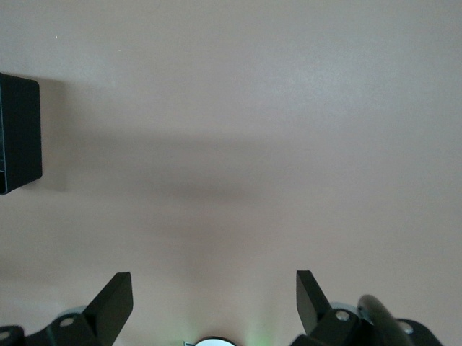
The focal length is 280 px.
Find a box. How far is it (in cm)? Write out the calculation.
Pixel: (19, 133)
Endpoints: (21, 78), (21, 186)
Size in the image = 186 - 78 = 108 px
Physical size ~ 22.2 cm
Distance = focal length * physical size / size in the image = 280 * 22.2 / 108 = 57.6 cm
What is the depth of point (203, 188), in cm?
61.0
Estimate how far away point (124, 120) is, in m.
0.60
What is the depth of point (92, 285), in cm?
71.0
